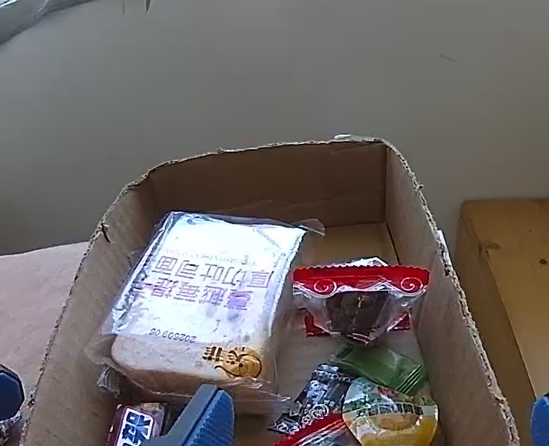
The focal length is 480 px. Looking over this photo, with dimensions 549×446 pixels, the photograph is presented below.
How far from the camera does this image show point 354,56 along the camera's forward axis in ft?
2.07

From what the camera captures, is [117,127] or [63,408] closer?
[63,408]

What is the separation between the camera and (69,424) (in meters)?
0.18

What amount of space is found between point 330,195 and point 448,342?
0.15 metres

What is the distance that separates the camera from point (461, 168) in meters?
0.72

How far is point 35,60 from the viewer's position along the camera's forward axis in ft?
2.16

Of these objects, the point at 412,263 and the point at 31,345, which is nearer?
the point at 412,263

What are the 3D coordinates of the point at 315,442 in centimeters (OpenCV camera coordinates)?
(1.4, 8.6, 17.4)

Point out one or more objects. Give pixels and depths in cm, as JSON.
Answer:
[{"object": "cardboard box", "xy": [492, 401], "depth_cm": 13.6}]

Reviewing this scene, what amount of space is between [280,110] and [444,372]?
55.4 centimetres

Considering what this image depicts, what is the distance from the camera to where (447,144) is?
2.279 ft

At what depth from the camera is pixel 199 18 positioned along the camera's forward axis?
0.62 metres

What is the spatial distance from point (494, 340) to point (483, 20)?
0.45m

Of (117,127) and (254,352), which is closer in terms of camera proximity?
(254,352)

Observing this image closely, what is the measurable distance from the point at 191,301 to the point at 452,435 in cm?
13.3

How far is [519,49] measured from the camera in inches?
23.38

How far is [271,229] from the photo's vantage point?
267mm

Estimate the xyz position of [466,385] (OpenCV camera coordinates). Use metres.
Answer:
(0.071, 0.061, 0.161)
